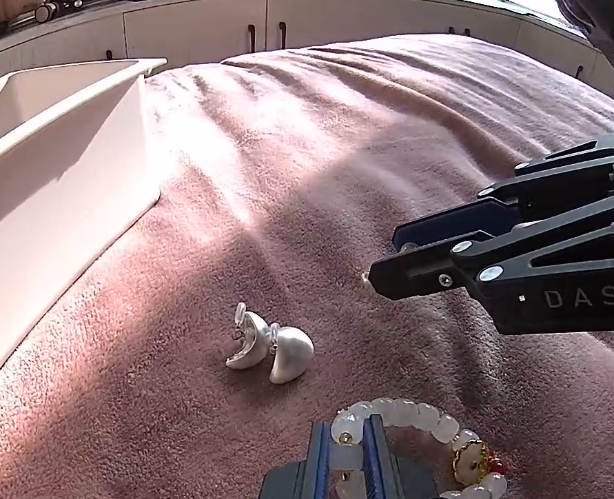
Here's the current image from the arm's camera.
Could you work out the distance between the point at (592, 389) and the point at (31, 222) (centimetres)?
Around 27.8 centimetres.
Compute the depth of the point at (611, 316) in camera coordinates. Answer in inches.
Around 3.2 inches.
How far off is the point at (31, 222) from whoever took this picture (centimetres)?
Around 17.8 centimetres.
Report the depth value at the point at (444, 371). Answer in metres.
Around 0.168 metres.
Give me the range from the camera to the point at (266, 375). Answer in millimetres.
Around 174 millimetres.
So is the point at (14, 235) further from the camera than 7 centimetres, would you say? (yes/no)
Yes.
